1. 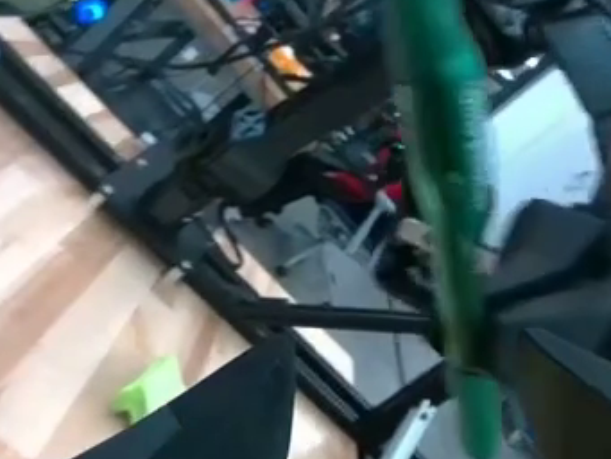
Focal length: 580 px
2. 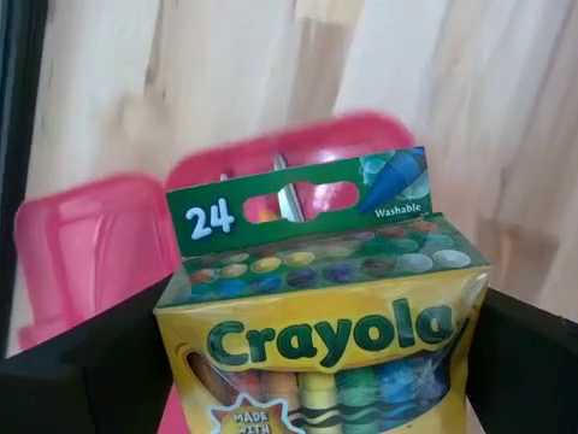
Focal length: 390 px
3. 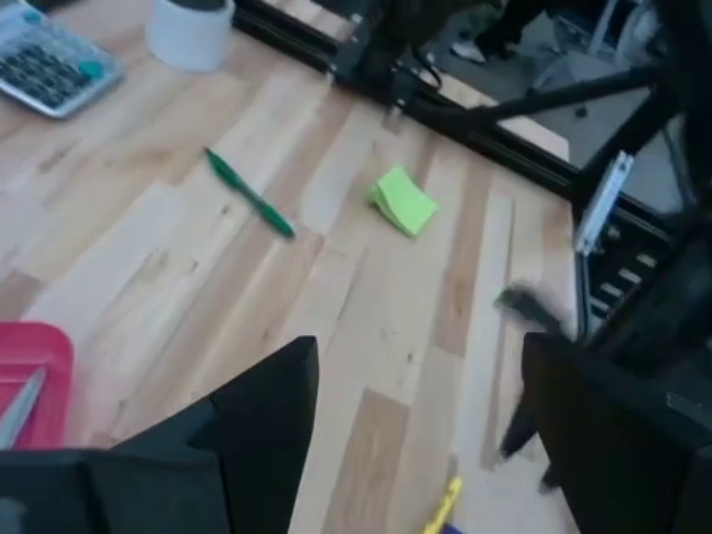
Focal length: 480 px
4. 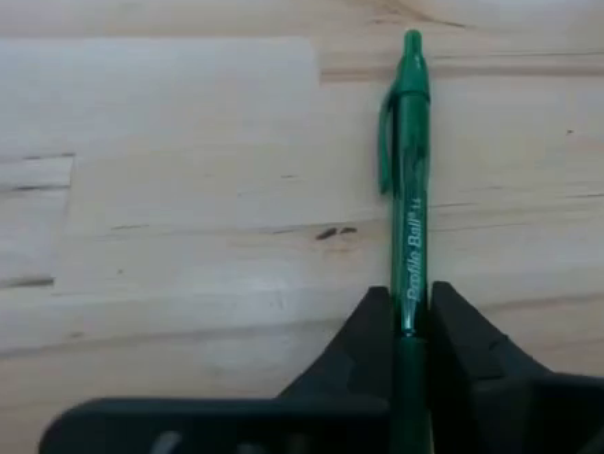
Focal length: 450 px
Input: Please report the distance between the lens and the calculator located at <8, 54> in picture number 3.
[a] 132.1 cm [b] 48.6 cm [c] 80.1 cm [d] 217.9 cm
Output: b
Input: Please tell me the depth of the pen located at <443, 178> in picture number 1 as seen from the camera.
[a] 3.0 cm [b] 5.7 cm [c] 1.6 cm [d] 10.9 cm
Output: d
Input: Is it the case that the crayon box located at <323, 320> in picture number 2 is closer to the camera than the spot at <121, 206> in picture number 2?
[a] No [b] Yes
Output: b
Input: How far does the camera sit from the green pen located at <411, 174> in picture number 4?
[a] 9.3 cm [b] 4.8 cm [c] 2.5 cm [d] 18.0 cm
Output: a
